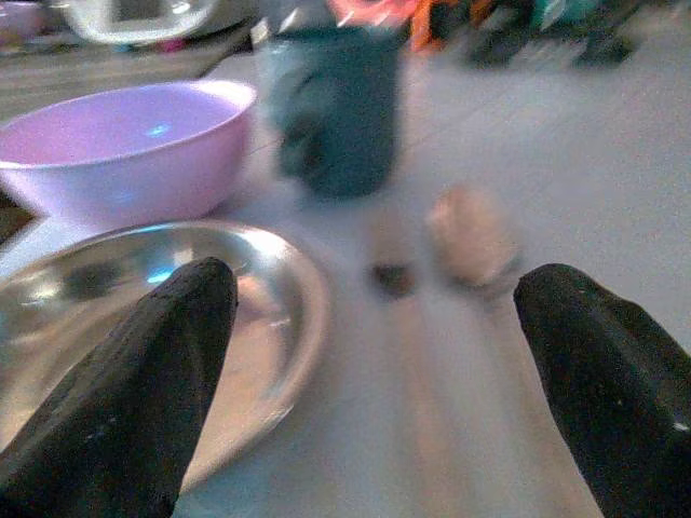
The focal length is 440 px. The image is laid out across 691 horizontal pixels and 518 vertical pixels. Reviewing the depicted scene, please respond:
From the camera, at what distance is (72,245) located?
201 millimetres

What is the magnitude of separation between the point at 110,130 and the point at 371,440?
259mm

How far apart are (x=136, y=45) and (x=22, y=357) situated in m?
0.732

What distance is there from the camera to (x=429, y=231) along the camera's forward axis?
23.9cm

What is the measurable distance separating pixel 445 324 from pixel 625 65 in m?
0.455

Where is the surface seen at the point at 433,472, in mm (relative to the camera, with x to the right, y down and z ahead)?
(27, 67, 135)

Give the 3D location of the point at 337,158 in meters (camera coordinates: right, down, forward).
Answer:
(-0.004, -0.052, 0.242)

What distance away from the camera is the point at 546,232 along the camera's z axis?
23.3cm

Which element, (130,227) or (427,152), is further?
(427,152)

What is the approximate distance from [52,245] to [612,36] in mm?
545

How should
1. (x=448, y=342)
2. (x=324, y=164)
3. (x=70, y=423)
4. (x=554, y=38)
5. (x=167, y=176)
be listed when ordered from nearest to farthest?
(x=70, y=423), (x=448, y=342), (x=167, y=176), (x=324, y=164), (x=554, y=38)

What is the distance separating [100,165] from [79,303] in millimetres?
62

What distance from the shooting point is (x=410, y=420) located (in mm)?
150

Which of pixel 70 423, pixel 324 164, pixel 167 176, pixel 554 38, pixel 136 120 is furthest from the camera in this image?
pixel 554 38

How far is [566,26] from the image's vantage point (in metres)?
0.494

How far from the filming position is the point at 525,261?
21.4cm

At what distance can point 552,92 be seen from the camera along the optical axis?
42.1 centimetres

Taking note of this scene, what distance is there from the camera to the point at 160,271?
210 millimetres

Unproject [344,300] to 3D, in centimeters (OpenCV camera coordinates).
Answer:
(0.0, 2.1, 19.8)

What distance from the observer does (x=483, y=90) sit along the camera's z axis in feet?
1.451

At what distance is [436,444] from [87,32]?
876 millimetres

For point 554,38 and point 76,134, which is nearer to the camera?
point 76,134

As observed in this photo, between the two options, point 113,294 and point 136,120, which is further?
point 136,120
